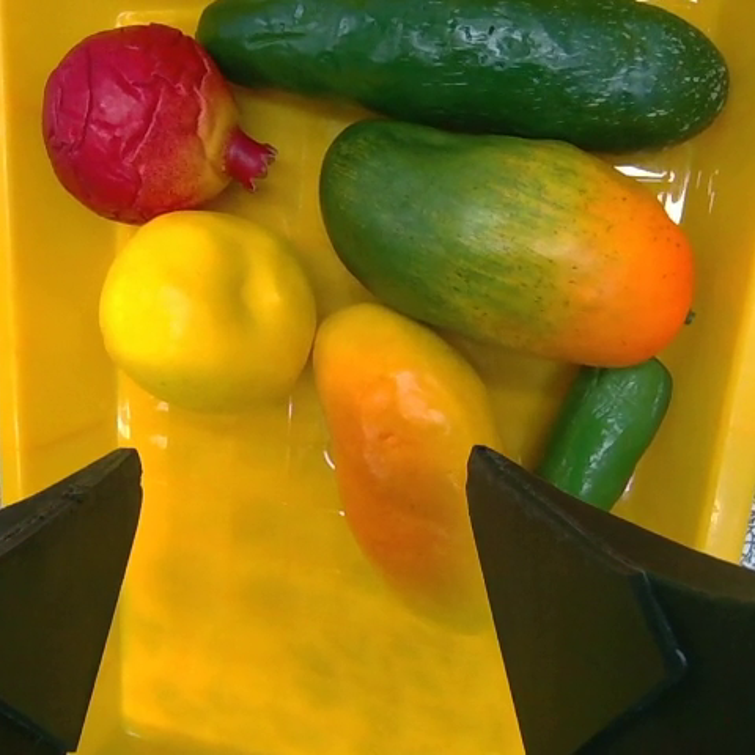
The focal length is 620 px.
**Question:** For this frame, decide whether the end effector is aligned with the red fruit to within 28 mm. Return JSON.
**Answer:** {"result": false}

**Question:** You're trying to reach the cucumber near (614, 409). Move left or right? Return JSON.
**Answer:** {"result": "right"}

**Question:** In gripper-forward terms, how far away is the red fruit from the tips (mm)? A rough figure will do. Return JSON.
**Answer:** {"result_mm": 100}

